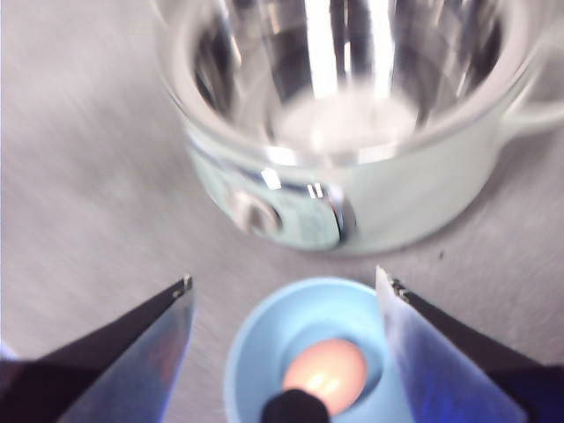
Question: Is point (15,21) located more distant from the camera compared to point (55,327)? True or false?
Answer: true

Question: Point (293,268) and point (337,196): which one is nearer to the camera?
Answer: point (337,196)

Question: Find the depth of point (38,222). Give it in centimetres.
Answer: 39.6

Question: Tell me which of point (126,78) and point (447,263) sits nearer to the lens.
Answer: point (447,263)

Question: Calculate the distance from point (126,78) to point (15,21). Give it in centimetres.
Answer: 27.4

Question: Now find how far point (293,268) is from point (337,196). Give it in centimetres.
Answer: 11.8

